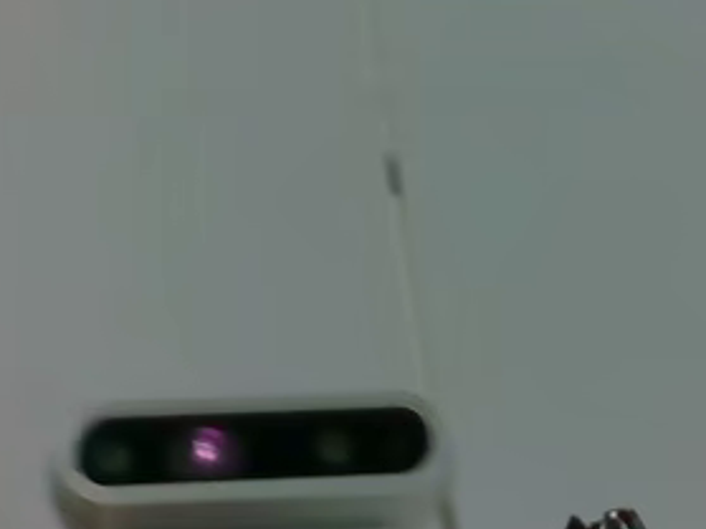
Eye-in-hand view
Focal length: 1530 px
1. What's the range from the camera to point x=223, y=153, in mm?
702 mm
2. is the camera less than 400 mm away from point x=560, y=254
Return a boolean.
false
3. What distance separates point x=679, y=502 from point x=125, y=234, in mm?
290 mm
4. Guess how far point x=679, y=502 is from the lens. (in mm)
726 mm
